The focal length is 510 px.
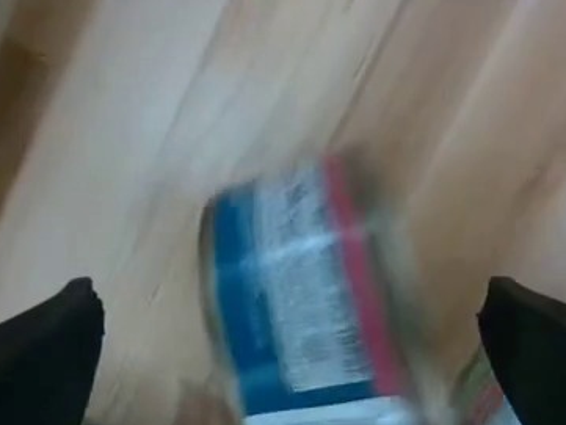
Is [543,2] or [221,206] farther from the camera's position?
[543,2]

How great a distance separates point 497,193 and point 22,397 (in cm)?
16.0

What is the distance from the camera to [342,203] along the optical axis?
10.7 centimetres

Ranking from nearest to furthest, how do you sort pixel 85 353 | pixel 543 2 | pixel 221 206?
pixel 85 353, pixel 221 206, pixel 543 2

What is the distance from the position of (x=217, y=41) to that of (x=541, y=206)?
0.125m

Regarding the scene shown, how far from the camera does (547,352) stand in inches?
3.47

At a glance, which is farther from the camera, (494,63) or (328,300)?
(494,63)

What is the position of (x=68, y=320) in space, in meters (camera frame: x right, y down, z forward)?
(-0.037, 0.019, 0.085)

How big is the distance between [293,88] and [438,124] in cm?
5.1

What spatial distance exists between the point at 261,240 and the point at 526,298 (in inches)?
2.04

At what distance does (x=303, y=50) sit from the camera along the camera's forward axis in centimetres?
17.5

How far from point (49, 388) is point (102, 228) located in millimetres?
110

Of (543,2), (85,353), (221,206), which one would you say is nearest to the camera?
(85,353)

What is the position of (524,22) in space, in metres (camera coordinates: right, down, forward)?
(0.079, -0.063, 0.174)

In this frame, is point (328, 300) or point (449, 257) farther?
point (449, 257)

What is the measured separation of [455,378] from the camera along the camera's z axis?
0.188 meters

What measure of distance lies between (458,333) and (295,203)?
0.350 ft

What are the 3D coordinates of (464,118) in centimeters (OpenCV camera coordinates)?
(6.1, -3.2, 17.8)

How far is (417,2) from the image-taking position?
173 mm

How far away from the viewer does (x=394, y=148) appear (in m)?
0.179

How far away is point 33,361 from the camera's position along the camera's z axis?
0.074m

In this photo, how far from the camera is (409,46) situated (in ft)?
0.574

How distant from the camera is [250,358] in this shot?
108mm
